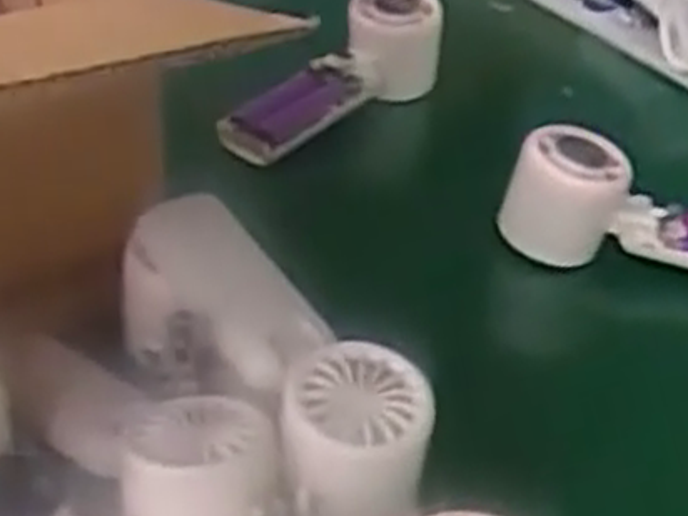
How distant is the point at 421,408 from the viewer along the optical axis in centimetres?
45.7

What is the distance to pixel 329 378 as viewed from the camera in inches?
18.17

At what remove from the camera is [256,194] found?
0.736 metres

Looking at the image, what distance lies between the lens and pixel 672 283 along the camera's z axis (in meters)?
0.657

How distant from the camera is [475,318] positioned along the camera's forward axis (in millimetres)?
672

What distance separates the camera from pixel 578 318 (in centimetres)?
66.5

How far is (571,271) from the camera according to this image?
661 mm

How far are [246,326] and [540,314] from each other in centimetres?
21.3

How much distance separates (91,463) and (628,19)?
0.581 meters

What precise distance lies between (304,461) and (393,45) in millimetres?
372

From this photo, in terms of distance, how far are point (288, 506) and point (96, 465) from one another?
8.5cm

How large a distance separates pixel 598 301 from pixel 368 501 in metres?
0.247

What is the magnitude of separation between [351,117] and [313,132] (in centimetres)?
2.8

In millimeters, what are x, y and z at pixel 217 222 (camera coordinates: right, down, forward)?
(-53, -15, 530)

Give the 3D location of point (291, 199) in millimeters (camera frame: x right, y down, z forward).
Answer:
(-30, -34, 723)

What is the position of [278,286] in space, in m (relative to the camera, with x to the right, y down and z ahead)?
(-0.027, 0.011, 0.513)

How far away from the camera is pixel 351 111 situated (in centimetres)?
74.1

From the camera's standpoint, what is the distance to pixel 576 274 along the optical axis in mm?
661
